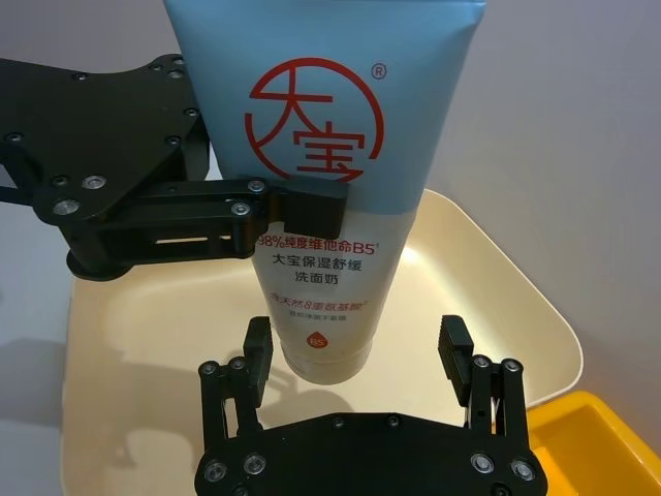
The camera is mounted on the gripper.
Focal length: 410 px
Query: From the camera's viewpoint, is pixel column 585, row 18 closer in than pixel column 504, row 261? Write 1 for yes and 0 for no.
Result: 1
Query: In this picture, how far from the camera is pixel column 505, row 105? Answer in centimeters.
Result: 34.8 centimeters.
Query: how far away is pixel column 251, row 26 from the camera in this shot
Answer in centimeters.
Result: 9.7 centimeters.
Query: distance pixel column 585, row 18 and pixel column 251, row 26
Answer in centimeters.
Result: 27.9 centimeters.
